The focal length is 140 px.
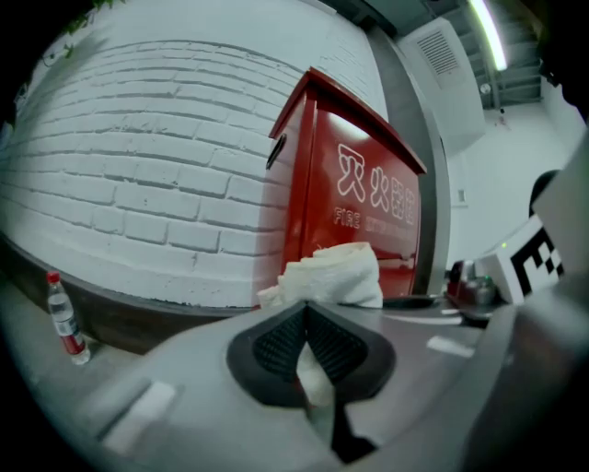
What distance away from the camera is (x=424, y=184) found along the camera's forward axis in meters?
0.409

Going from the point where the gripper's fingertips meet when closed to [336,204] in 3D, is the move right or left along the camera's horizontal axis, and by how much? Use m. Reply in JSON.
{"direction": "right", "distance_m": 0.032}

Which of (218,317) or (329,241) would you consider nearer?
(329,241)

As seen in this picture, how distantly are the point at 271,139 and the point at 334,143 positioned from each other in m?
0.274

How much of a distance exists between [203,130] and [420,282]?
811 mm

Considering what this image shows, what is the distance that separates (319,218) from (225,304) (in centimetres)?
32.7

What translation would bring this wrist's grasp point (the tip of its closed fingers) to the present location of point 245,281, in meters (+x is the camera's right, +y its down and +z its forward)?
(-0.142, 0.066, 0.216)

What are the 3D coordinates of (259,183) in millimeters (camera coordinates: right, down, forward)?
(-100, -127, 333)

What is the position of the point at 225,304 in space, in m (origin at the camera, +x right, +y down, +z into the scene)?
(-0.182, 0.177, 0.303)

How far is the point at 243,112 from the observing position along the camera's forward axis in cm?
29.5

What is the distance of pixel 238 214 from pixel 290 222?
232 mm

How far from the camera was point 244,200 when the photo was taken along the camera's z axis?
32.0 cm

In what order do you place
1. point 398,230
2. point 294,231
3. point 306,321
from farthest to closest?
point 398,230
point 294,231
point 306,321

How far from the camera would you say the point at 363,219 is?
0.534 ft

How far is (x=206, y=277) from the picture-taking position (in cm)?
28.4

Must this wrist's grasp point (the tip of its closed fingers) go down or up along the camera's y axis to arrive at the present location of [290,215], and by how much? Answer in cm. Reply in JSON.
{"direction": "up", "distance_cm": 7.1}

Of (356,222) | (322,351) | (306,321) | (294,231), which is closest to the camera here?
(322,351)

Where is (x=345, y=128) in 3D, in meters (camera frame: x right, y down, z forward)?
(0.063, -0.140, 0.153)

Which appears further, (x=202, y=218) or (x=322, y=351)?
(x=202, y=218)

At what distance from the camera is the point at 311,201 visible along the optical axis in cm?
13.0

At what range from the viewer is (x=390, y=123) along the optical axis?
0.537 m

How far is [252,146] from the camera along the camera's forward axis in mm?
317

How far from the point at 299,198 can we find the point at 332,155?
2.69 inches

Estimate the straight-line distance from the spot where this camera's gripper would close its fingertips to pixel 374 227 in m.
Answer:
0.129

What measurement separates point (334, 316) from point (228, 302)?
0.326m

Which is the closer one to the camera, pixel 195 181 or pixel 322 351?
pixel 322 351

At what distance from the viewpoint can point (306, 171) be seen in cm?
12.9
